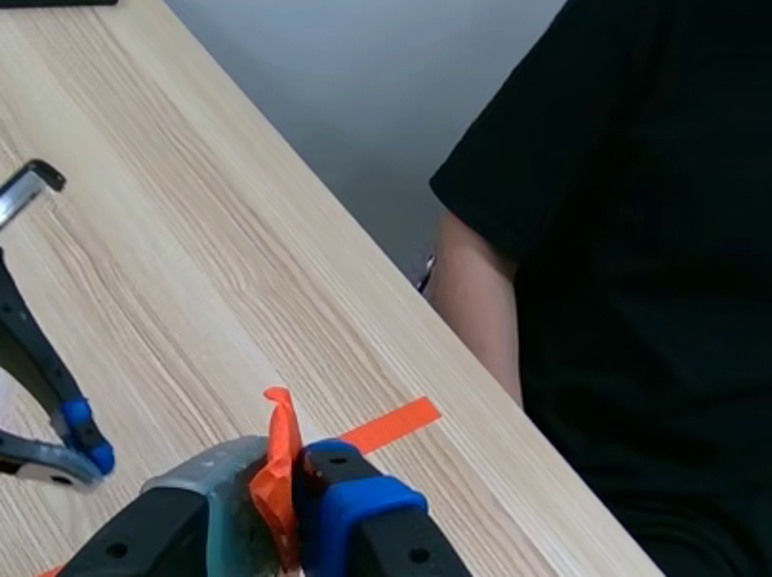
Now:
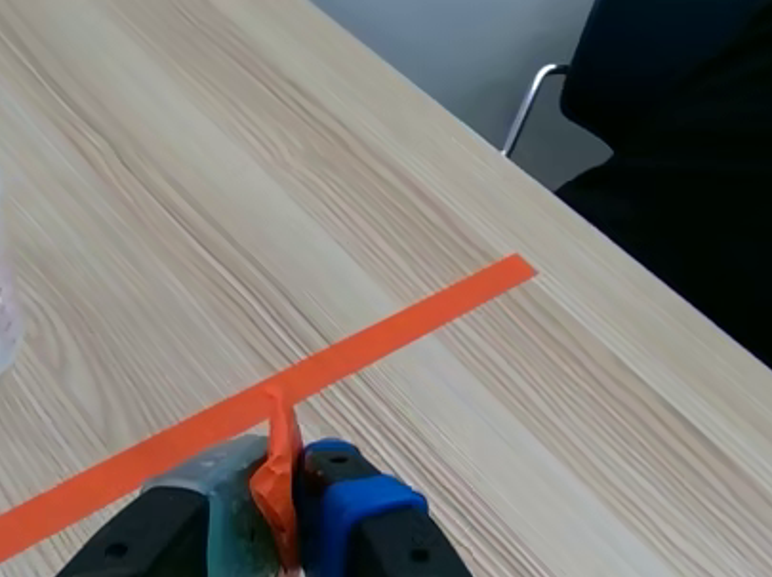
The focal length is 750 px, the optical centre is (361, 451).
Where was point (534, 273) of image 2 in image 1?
[438, 415]
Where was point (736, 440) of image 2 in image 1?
[578, 576]
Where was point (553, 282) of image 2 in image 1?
[452, 425]
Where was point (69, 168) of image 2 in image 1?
[52, 280]
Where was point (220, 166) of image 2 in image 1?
[184, 291]
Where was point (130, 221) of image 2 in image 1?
[103, 338]
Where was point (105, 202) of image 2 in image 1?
[82, 317]
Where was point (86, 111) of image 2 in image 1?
[70, 224]
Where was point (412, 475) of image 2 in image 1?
out of view
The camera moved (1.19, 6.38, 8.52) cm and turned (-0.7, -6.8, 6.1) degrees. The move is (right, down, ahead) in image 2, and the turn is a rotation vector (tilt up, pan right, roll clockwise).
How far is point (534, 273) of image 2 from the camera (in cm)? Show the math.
Same point in image 1: (438, 415)
Lens distortion: small
Without the rotation = (438, 415) rotated by (0.7, 6.8, -6.1) degrees = (525, 392)
Disparity in y = 392 - 273 = 119 px
Pixels from centre = 392 - 451 = -59 px
Depth = (focal length * move down - pixels from centre * move ahead) / disparity = (750 * 6.38 - (-59) * 8.52) / 119 = (4785 - (-502.68)) / 119 = 5287.68 / 119 = 44.4 cm
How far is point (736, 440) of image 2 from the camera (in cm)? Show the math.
Same point in image 1: (578, 576)
Lens distortion: small
Without the rotation = (578, 576) rotated by (0.7, 6.8, -6.1) degrees = (690, 542)
Disparity in y = 542 - 440 = 102 px
Pixels from centre = 542 - 451 = 91 px
Depth = (focal length * move down - pixels from centre * move ahead) / disparity = (750 * 6.38 - 91 * 8.52) / 102 = (4785 - 775.32) / 102 = 4009.68 / 102 = 39.3 cm
